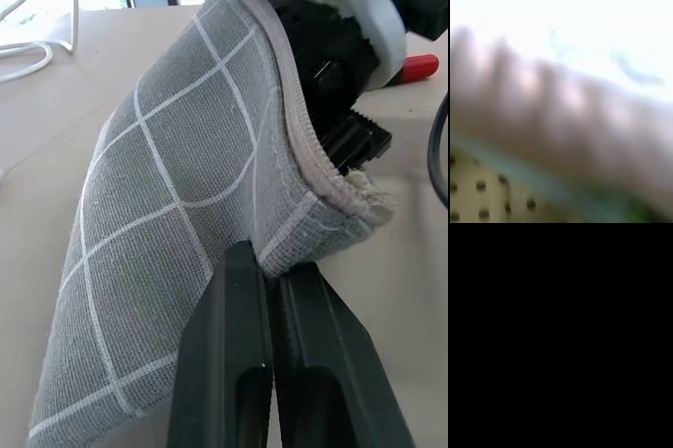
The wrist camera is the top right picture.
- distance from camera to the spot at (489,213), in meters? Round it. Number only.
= 0.09
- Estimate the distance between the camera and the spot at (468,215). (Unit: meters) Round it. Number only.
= 0.09
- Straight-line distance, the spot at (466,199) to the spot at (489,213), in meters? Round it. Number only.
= 0.01
